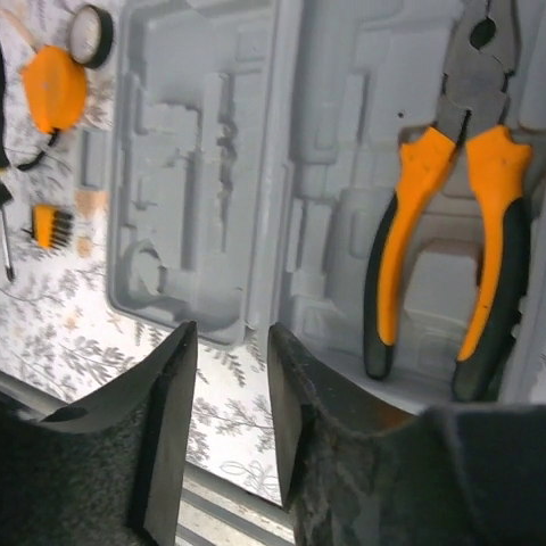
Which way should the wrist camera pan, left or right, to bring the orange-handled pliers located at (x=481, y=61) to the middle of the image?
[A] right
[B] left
[A]

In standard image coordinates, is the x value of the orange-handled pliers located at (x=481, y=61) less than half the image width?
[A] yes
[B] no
[B]

